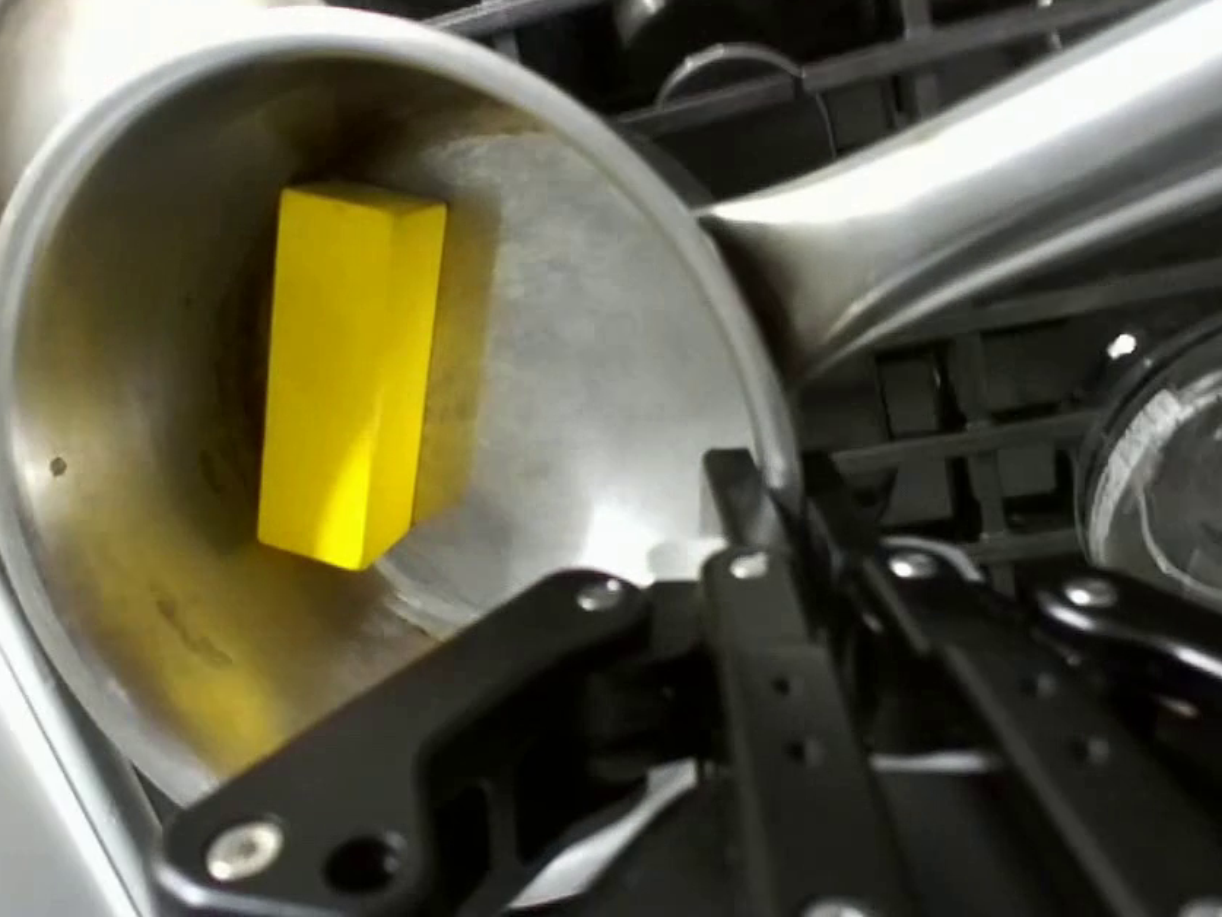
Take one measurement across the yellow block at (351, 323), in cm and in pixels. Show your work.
True size ≈ 8.2 cm
Endpoints: (328, 563), (365, 190)
Size in pixels = √((365 − 328)² + (563 − 190)²) = 375 px
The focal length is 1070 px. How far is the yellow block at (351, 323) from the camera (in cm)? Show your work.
Distance from the camera = focal length × true size / size in pixels = 1070 × 8.2 / 375 = 23.4 cm
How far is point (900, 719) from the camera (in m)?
0.12
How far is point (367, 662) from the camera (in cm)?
23.9
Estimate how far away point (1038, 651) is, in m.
0.10
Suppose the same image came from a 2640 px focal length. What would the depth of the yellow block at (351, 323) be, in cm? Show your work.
Distance from the camera = focal length × true size / size in pixels = 2640 × 8.2 / 375 = 57.7 cm
